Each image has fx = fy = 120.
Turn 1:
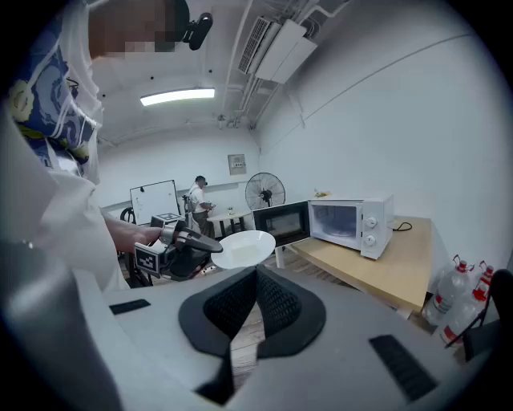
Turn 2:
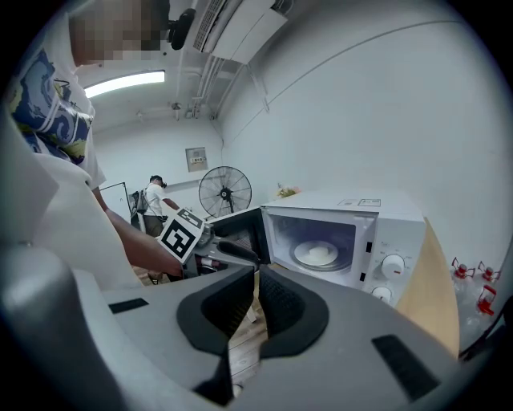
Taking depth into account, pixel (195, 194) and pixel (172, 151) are one hundred five centimetres apart.
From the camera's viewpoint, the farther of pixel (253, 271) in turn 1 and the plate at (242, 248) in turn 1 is the plate at (242, 248) in turn 1.
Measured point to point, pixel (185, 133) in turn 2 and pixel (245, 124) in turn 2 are one hundred fifty-one centimetres apart.
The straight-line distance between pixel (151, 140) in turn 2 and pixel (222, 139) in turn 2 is one hundred fifty-eight centimetres.
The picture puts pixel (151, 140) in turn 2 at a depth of one hundred ninety centimetres.
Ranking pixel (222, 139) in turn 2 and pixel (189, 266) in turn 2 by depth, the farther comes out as pixel (222, 139) in turn 2.
